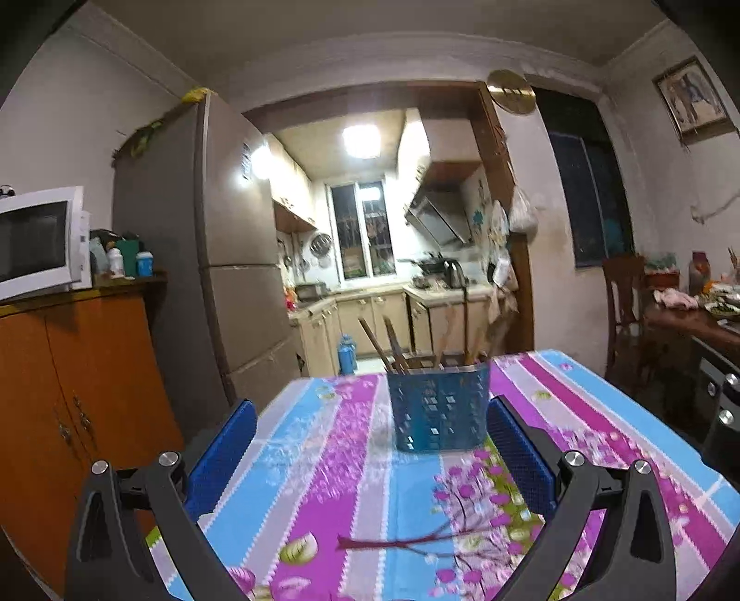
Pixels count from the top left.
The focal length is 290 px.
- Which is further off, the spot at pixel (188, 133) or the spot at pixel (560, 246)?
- The spot at pixel (560, 246).
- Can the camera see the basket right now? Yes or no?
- Yes.
